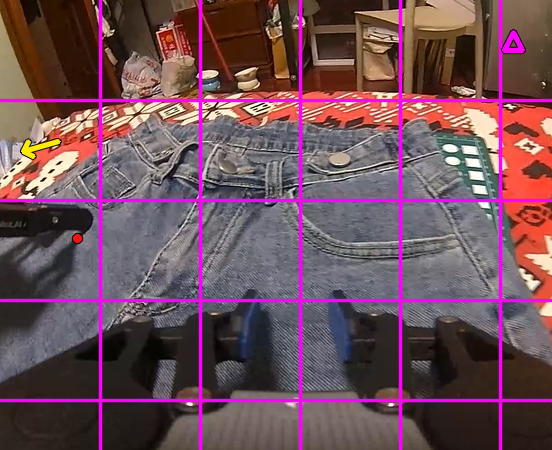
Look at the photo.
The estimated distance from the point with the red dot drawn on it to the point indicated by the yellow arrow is 141.0 centimetres.
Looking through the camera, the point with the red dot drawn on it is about 25.0 centimetres away.
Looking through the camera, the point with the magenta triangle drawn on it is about 107.1 centimetres away.
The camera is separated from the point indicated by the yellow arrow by 119.8 centimetres.
